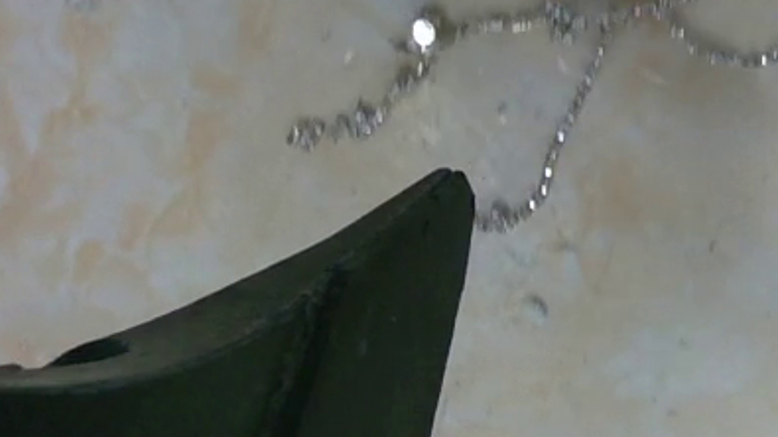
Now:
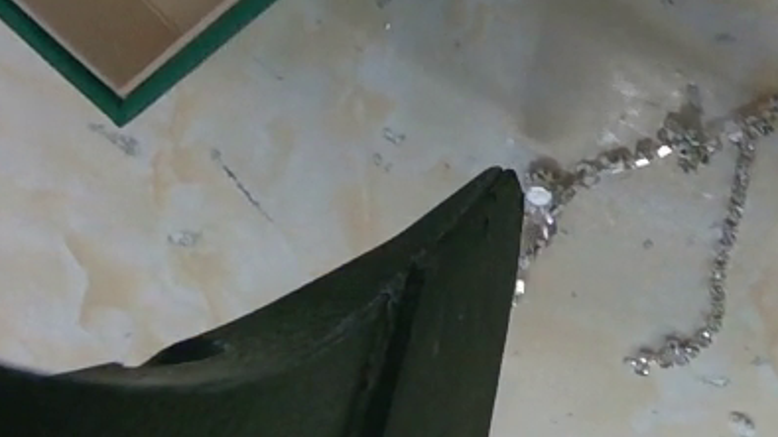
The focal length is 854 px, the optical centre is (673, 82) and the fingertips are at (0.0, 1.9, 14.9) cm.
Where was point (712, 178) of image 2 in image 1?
[572, 59]
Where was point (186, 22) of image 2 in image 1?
out of view
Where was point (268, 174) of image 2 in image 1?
out of view
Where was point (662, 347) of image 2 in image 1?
[487, 214]
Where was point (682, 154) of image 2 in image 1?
[554, 31]
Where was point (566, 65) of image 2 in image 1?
out of view
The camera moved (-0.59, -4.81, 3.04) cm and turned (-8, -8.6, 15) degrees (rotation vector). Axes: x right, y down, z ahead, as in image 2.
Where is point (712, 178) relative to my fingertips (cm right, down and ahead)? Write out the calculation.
Same point in image 1: (572, 59)
Lens distortion: small
With the camera's turn undone = (572, 59) rotated by (8, 8.6, -15) degrees = (681, -49)
Shift in y = -49 - 178 = -227 px
Pixels from centre = -49 - 82 = -131 px
Depth = (focal length · move down - pixels from centre · move ahead) / shift = (854 · (-4.81) - (-131) · 3.04) / (-227) = (-4107.74 - (-398.24)) / (-227) = -3709.5 / (-227) = 16.3 cm
Right of the camera = (x - centre x) · depth / focal length = (712 - 673) · 16.3 / 854 = 0.7 cm
Down from the camera = (y - centre y) · depth / focal length = (178 - 82) · 16.3 / 854 = 1.8 cm
From the fingertips = (right, down, depth) - fingertips = (0.7, 1.8, 16.3) - (0.0, 1.9, 14.9) = (0.7, -0.1, 1.4) cm
Between the fingers? maybe
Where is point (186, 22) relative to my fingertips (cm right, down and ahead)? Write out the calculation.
Same point in image 1: out of view, so can't triangulate
Depth ≈ 14.8 cm
Right of the camera = (x - centre x) · depth / focal length = (186 - 673) · 14.8 / 854 = -8.4 cm
Down from the camera = (y - centre y) · depth / focal length = (22 - 82) · 14.8 / 854 = -1.0 cm
From the fingertips = (right, down, depth) - fingertips = (-8.4, -1.0, 14.8) - (0.0, 1.9, 14.9) = (-8.4, -2.9, -0.1) cm
Between the fingers? no
